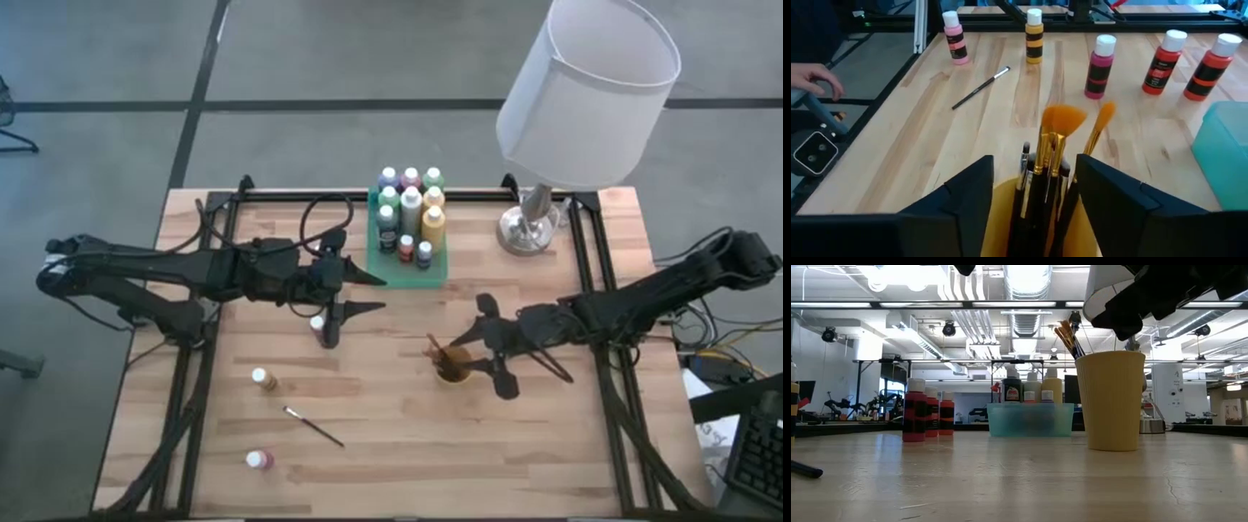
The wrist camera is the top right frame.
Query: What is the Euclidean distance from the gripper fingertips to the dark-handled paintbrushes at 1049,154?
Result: 0.042 m.
